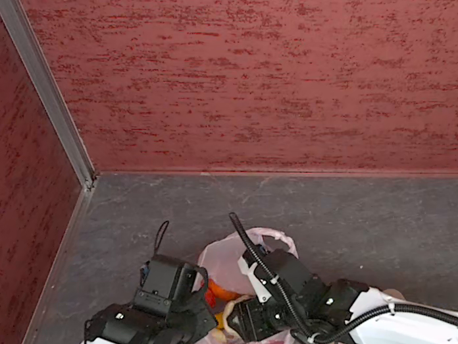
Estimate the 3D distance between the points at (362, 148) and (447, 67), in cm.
28.2
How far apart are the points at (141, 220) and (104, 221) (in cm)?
8.7
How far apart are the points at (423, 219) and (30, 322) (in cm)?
91.6
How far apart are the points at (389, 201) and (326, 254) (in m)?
0.231
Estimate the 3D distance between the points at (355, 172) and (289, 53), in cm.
40.0
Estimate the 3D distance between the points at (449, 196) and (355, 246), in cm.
29.9
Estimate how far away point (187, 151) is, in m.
1.225
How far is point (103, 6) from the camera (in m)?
0.928
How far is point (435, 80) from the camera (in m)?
1.051
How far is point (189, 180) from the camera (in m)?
1.231
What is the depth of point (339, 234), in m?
1.125
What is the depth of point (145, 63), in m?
1.021
